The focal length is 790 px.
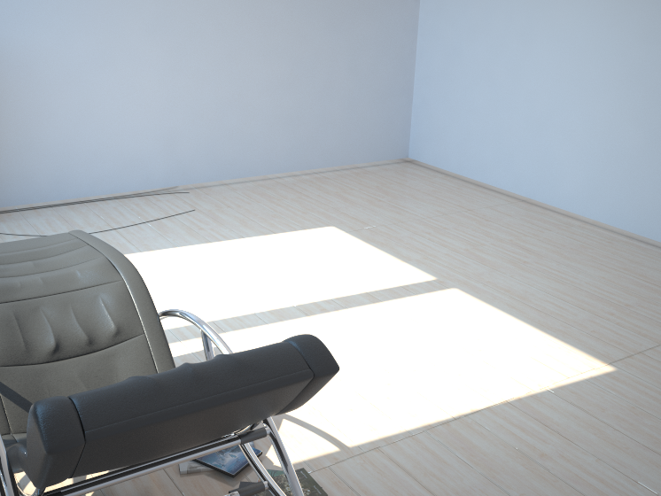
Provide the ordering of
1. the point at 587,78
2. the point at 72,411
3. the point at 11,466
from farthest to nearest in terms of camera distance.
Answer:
1. the point at 587,78
2. the point at 11,466
3. the point at 72,411

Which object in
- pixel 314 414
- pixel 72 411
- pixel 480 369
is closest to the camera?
pixel 72 411

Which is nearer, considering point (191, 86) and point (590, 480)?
point (590, 480)

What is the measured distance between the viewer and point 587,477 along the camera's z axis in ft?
10.2

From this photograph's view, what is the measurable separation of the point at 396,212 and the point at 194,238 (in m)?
1.73

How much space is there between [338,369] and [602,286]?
3.51 m

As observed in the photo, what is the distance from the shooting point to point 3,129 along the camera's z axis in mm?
5847

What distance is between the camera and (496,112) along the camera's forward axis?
7.01m

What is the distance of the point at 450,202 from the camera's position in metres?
6.77

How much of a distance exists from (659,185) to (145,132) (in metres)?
4.03

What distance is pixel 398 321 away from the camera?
443 centimetres

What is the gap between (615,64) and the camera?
5.92 meters

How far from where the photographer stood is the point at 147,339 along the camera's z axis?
9.81 ft

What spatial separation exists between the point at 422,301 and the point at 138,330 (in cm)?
215

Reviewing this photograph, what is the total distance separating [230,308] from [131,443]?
107 inches

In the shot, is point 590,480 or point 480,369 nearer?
point 590,480

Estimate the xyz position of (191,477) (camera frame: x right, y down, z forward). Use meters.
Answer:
(-0.53, 0.89, 3.02)

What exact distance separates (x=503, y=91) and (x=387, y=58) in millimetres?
1285

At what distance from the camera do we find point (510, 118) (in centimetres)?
688

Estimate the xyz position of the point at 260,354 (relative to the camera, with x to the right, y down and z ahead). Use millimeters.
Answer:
(-177, 268, 1972)

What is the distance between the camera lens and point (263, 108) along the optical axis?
7017 millimetres

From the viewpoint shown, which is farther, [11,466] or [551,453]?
[551,453]

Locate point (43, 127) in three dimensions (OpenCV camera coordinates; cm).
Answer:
(-219, -92, 601)
